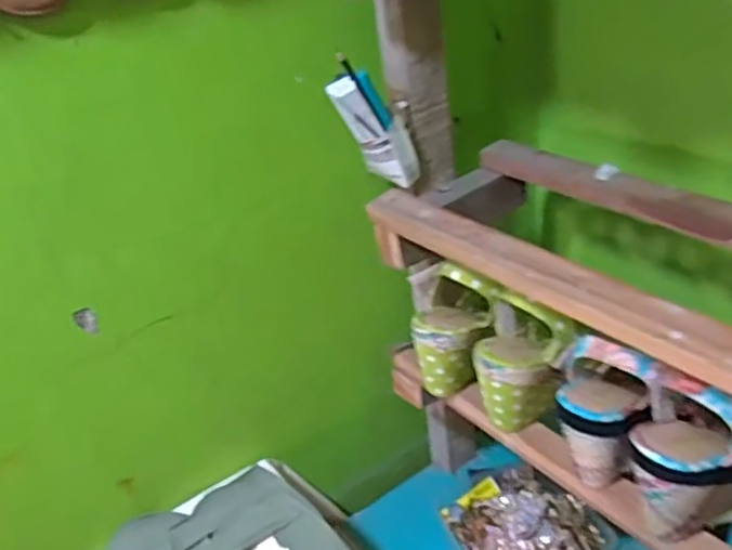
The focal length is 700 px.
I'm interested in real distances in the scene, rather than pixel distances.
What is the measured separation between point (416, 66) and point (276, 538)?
50.6 centimetres

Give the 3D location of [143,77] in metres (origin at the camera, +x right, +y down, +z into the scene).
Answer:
(-0.201, -0.178, 0.631)

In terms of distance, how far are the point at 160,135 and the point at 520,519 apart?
1.874ft

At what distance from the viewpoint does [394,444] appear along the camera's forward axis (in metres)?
0.975

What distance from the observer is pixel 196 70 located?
2.161 feet

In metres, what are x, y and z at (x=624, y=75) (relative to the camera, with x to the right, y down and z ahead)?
(0.303, -0.234, 0.820)

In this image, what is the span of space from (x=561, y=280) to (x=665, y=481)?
165 millimetres

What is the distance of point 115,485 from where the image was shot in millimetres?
737

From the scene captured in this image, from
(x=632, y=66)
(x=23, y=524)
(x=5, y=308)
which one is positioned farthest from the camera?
(x=632, y=66)

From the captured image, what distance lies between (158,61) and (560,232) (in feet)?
1.926

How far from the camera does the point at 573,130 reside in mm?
905

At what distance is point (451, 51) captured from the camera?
82.3cm

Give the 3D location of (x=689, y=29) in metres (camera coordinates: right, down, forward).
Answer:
(0.338, -0.256, 0.731)

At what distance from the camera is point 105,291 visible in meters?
0.681

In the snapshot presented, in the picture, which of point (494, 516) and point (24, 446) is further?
point (494, 516)

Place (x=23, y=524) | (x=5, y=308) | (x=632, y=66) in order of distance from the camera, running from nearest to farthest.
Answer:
(x=5, y=308), (x=23, y=524), (x=632, y=66)

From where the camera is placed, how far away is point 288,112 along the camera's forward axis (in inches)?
28.91

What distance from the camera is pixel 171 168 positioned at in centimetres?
68.8

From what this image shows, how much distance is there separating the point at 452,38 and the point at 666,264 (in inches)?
15.15

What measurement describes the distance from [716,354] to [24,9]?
558 mm

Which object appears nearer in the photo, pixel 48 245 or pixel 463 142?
pixel 48 245

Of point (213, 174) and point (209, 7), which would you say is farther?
point (213, 174)

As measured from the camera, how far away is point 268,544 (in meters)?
0.729
